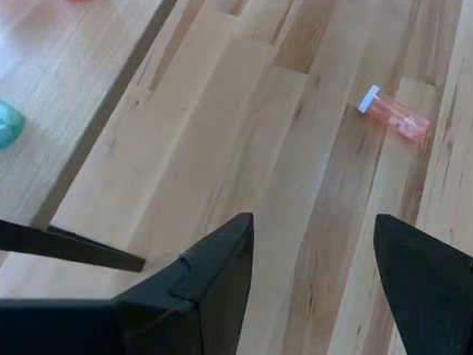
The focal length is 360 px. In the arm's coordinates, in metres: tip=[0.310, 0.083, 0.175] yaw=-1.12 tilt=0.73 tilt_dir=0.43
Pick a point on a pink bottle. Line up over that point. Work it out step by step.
Pink bottle: at (379, 105)
Going straight down, the gripper lands at: (297, 280)
Offset right in the image ≈ 0.076 m
Offset up in the image ≈ 0.153 m
Image right, in the arm's axes = (cos(yaw), sin(yaw)) = (cos(-1.12), sin(-1.12)) = (0.436, -0.900)
Image up, in the arm's axes = (-sin(yaw), cos(yaw)) = (0.900, 0.436)
Move = offset right × image right + offset up × image up = 0.076 × (0.436, -0.900) + 0.153 × (0.900, 0.436) = (0.171, -0.002) m
Target = tip + move = (0.310, 0.083) + (0.171, -0.002) = (0.481, 0.081) m
Distance to move = √(0.171² + (-0.002)²) = 0.171 m
Already lined up (within 0.02 m)? 0.171 ≥ 0.02, so no
